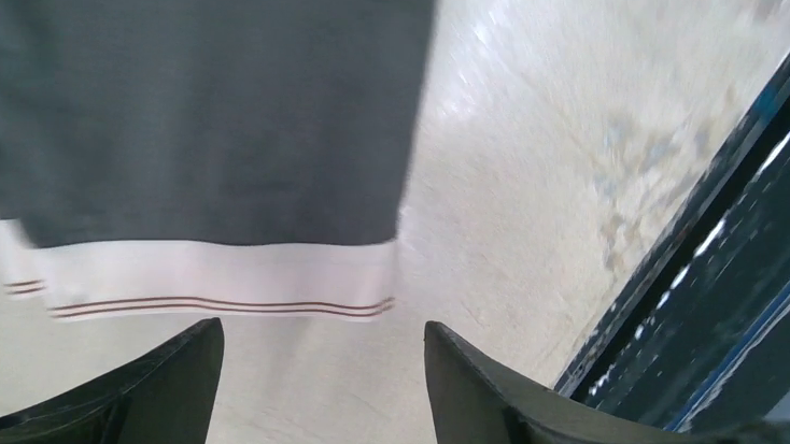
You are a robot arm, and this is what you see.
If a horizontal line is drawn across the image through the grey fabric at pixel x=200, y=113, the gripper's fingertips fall below it.
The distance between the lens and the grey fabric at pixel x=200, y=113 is 0.176 m.
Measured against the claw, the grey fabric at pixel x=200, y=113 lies left.
